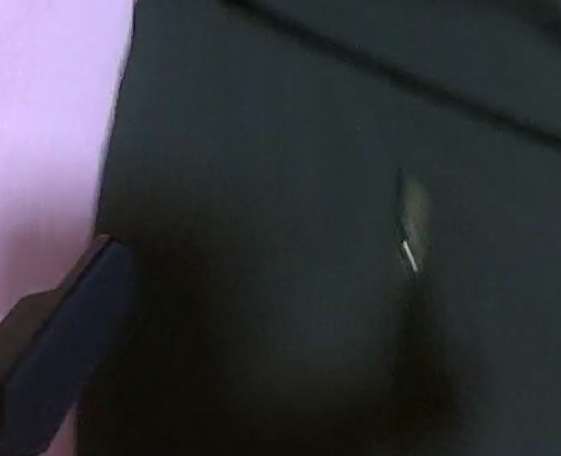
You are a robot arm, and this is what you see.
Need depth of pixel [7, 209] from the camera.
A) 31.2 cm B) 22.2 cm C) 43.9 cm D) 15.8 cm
D) 15.8 cm

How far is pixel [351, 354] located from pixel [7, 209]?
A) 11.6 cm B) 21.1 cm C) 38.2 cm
A) 11.6 cm

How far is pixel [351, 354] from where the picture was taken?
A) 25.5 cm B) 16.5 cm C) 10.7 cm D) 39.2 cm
B) 16.5 cm

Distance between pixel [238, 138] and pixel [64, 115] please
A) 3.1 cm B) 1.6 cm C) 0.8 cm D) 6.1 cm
D) 6.1 cm

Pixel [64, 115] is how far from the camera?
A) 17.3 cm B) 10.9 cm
A) 17.3 cm

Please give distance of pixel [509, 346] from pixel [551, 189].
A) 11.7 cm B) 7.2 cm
B) 7.2 cm

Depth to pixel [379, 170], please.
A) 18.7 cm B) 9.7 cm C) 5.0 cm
A) 18.7 cm

